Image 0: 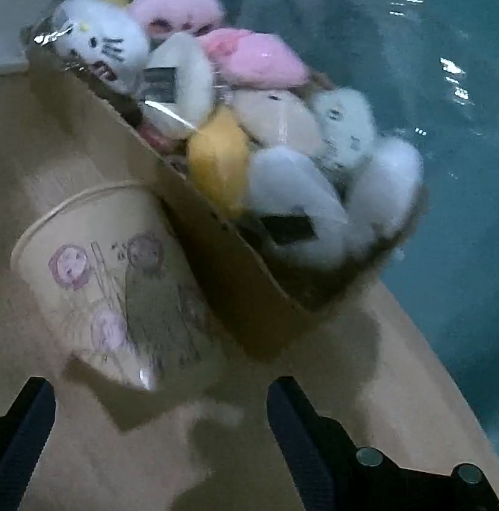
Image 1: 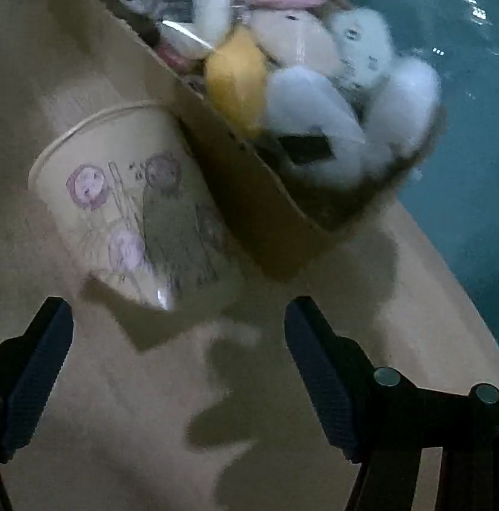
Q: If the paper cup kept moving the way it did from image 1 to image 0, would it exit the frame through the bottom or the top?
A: The bottom.
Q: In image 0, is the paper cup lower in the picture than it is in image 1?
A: Yes.
